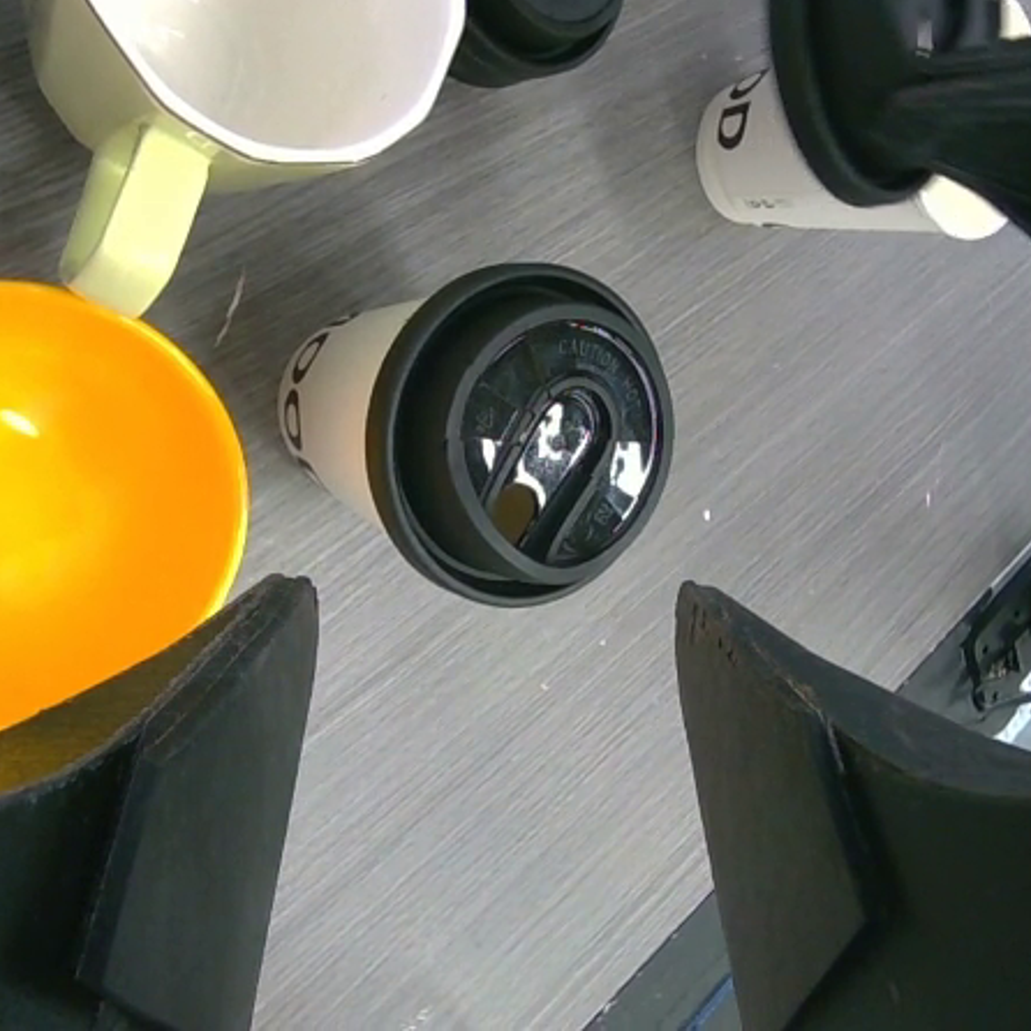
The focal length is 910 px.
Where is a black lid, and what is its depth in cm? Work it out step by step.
Position in the image: (518, 428)
Edge pixels: (518, 266), (518, 604)
Size in pixels = 604 − 266 = 338 px
True size ≈ 8.6 cm
Depth = focal length × true size / size in pixels = 910 × 8.6 / 338 = 23.2 cm
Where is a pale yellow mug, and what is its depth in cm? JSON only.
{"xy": [220, 54], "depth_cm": 27.0}
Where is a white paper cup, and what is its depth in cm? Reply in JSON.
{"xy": [759, 181], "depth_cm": 37.0}
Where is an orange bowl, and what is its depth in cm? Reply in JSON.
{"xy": [10, 486], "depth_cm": 24.6}
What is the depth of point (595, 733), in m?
0.41
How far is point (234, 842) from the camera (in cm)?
10.4
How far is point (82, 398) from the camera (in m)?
0.25
